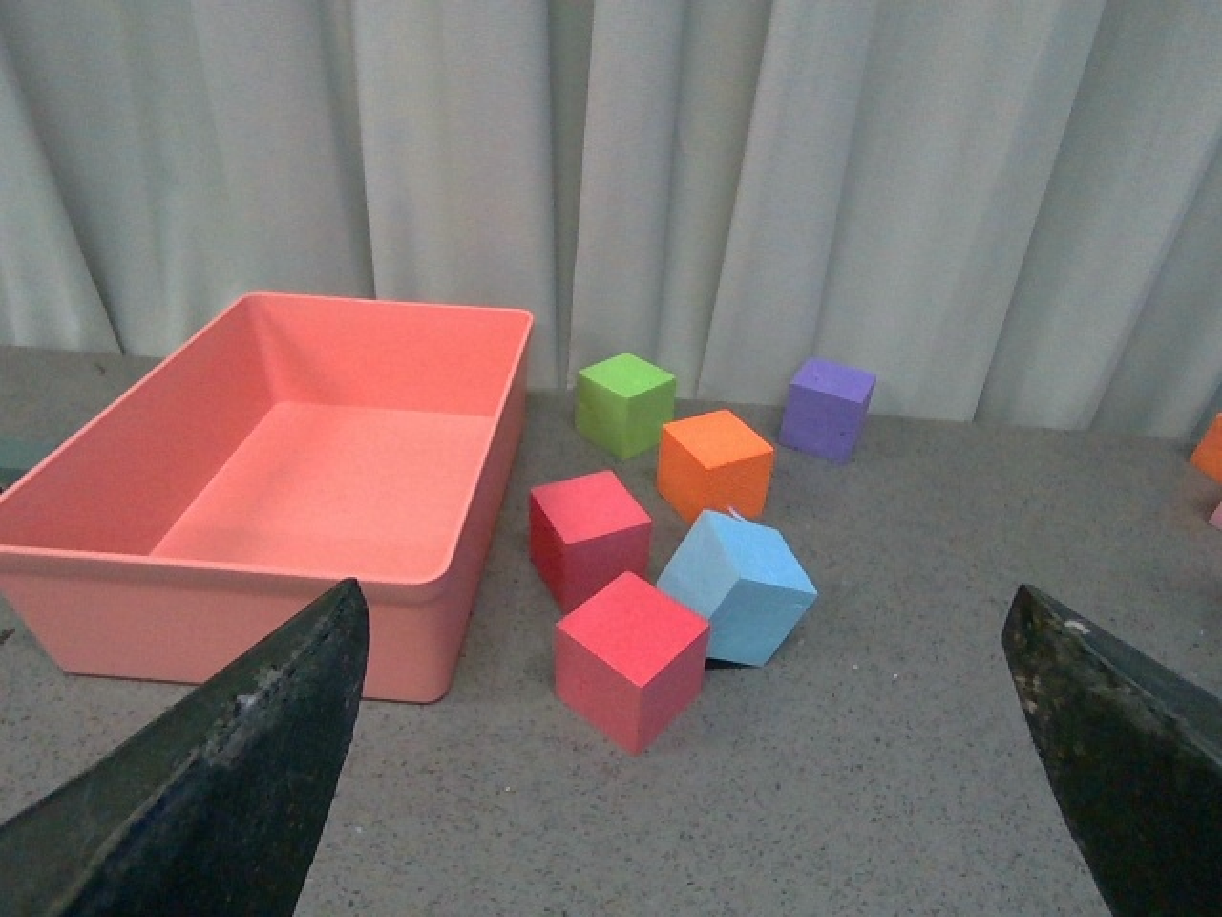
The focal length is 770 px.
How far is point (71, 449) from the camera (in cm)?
42.8
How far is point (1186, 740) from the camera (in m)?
0.071
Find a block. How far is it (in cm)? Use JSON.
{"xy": [631, 648], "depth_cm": 38.9}
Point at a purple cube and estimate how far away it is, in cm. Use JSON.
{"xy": [829, 392], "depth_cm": 62.5}
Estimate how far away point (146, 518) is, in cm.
50.2
